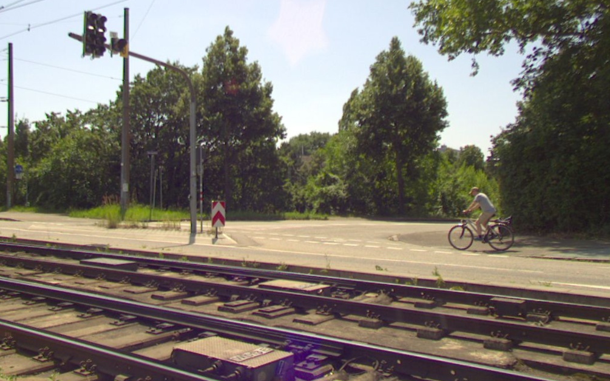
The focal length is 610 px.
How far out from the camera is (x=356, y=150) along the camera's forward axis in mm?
42558

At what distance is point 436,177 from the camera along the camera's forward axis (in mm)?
46800

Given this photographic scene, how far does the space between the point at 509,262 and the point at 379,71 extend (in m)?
28.6

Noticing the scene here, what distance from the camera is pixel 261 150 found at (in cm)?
4536

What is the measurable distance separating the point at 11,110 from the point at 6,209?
6830 millimetres

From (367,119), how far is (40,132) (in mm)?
24919

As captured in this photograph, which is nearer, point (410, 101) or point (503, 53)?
point (503, 53)

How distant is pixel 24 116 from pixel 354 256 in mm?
37229

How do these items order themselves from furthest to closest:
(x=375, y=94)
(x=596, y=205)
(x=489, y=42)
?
(x=375, y=94) > (x=489, y=42) > (x=596, y=205)

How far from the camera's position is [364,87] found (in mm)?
41725

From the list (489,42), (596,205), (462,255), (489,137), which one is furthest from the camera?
(489,42)

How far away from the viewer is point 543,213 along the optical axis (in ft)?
74.4

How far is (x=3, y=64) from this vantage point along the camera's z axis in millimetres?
40374

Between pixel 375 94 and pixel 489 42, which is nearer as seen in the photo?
pixel 489 42

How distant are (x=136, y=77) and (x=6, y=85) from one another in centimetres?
911

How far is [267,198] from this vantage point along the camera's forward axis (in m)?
50.3

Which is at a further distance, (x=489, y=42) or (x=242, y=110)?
(x=242, y=110)

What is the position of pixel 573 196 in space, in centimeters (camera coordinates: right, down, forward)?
(875, 17, 2128)

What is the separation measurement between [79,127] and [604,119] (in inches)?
1421

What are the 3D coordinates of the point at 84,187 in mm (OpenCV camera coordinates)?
(-14901, -182, 39289)

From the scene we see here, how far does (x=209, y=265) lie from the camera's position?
37.6 ft

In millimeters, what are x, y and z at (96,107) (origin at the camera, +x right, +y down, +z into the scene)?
(-15634, -6069, 43658)

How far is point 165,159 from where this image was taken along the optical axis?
4141 centimetres
